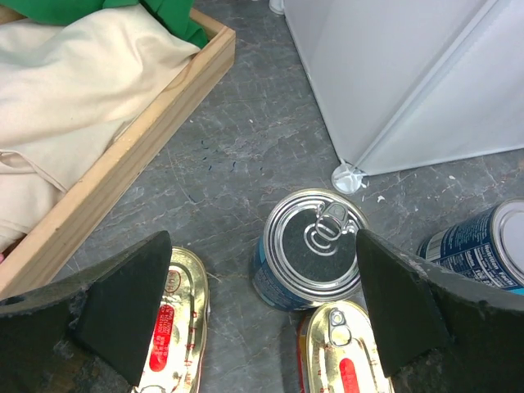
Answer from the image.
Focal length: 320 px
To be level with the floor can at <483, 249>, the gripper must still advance 55 millimeters.
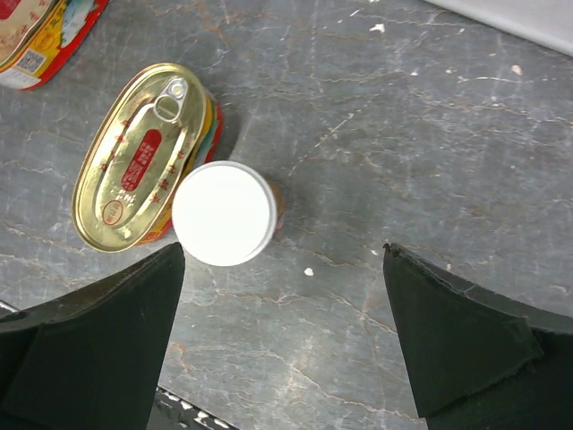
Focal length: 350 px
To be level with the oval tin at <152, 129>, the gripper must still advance 129 millimeters.
